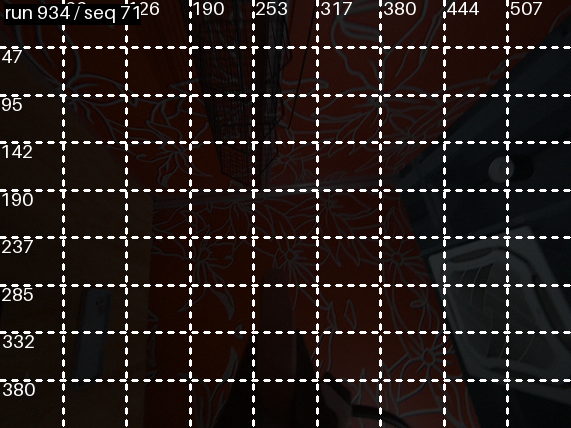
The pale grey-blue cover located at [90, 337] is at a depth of 42.1 centimeters.
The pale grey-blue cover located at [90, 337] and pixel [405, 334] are 85.6 centimeters apart.
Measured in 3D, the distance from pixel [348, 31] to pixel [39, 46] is 50.4 centimeters.
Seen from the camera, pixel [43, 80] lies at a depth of 36.1 centimeters.
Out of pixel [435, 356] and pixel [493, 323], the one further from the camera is pixel [493, 323].
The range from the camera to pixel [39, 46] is 34.2 centimeters.
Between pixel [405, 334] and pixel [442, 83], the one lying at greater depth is pixel [405, 334].
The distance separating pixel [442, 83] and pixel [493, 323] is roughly 204.8 centimeters.
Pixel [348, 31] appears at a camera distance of 41.8 centimeters.
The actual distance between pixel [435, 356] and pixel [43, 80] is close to 116.2 centimeters.
